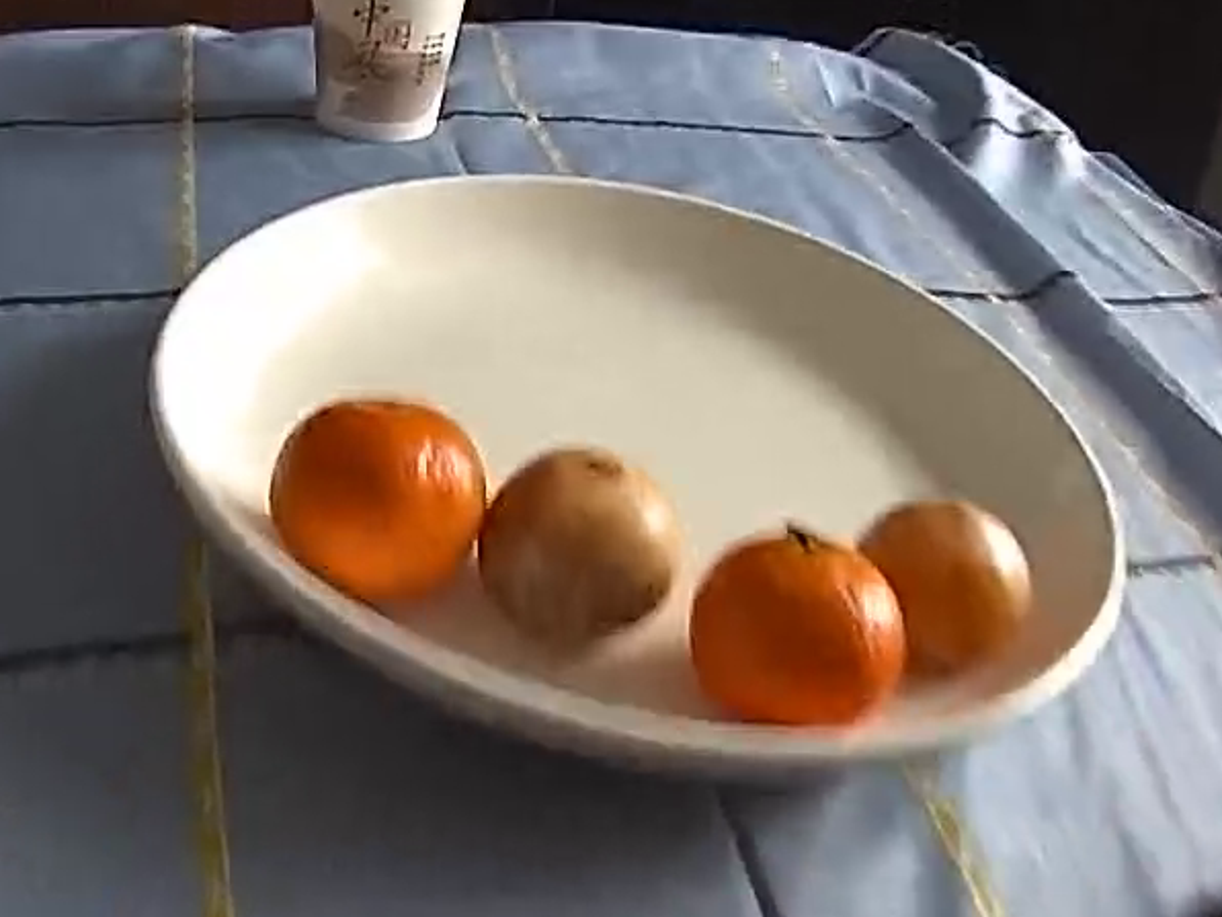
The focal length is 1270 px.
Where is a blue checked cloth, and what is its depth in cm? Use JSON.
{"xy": [17, 253], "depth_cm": 40.3}
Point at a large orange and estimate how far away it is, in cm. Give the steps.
Position in the image: (382, 485)
Endpoints: (284, 447), (473, 542)
Size in pixels = √((473 - 284)² + (542 - 447)²) = 212 px
Real size ≈ 4.4 cm
Distance from the camera = focal length · real size / size in pixels = 1270 · 4.4 / 212 = 26.4 cm
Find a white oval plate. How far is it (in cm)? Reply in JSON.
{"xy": [769, 374], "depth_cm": 39.2}
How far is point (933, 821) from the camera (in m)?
0.269
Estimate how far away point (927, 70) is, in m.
0.665
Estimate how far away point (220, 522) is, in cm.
25.3
